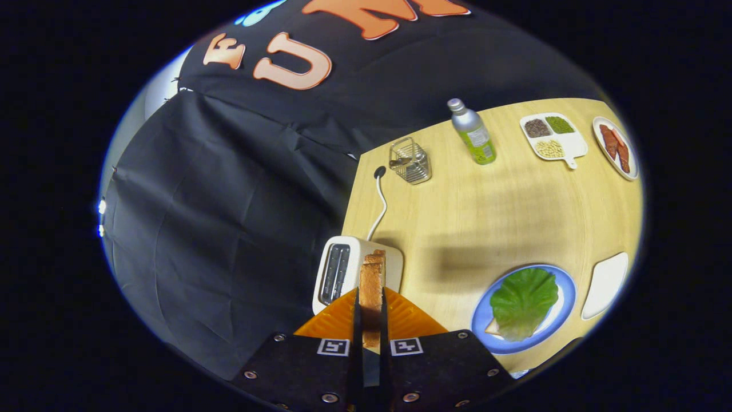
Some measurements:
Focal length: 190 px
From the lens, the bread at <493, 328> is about 22 centimeters away.
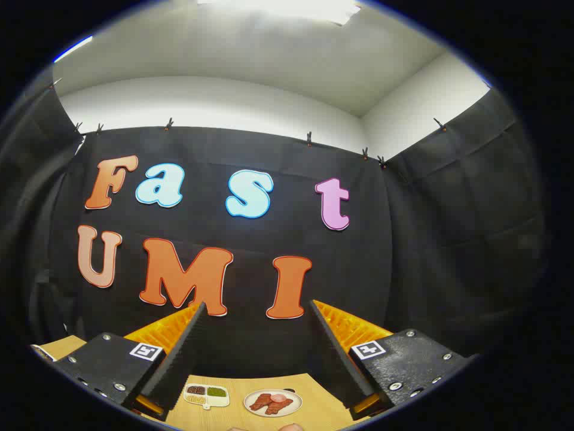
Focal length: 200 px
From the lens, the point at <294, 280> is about 71 centimeters away.
